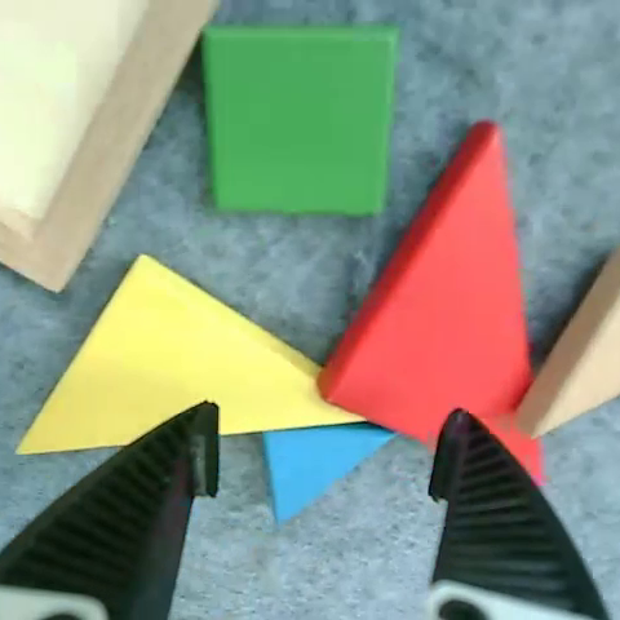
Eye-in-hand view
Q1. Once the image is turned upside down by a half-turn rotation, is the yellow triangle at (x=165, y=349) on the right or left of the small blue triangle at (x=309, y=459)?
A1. Right

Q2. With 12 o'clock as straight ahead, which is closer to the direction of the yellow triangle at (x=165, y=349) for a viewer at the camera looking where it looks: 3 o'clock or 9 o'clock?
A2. 9 o'clock

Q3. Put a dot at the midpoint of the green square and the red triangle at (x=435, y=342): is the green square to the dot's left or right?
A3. Left

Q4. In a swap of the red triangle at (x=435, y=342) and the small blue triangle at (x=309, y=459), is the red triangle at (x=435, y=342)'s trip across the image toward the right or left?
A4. Left

